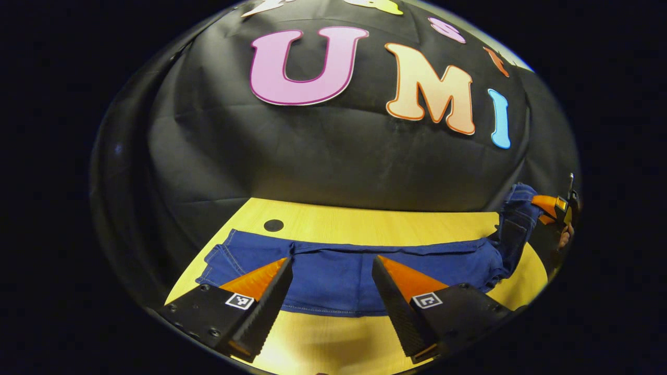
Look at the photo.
<question>is the cuffs located at 222,258 behind the worktop located at 365,224 depth-wise
Answer yes or no.</question>
<answer>no</answer>
<question>What is the distance between the camera and the jeans located at 338,271?</question>
<answer>approximately 0.296 meters</answer>
<question>The spot at 393,151 — depth?</question>
<answer>approximately 0.426 meters</answer>
<question>What depth does the camera see the spot at 207,219 at?</question>
<answer>approximately 0.496 meters</answer>
<question>Is the spot at 445,111 further away from the camera than the spot at 343,301? Answer yes or no.</question>
<answer>yes</answer>
<question>Let me check the distance from the worktop located at 365,224 to the cuffs located at 222,258.</question>
<answer>approximately 0.389 meters</answer>
<question>Compare the depth of the spot at 394,199 and the spot at 302,90; which is closer to the camera?</question>
<answer>the spot at 302,90</answer>
<question>distance from camera to the spot at 272,241?</question>
<answer>approximately 0.349 meters</answer>
